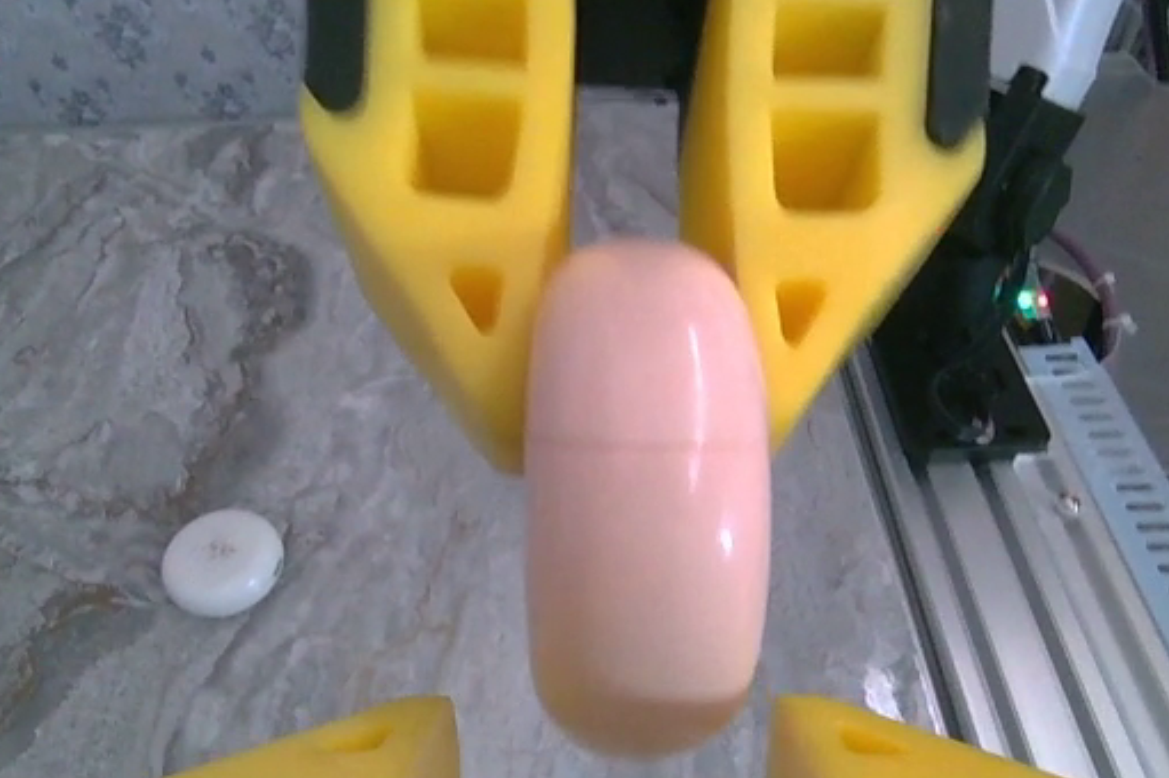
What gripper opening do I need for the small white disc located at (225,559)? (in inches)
Approx. 1.9 inches
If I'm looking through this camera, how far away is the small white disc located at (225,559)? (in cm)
Approx. 37.6 centimeters
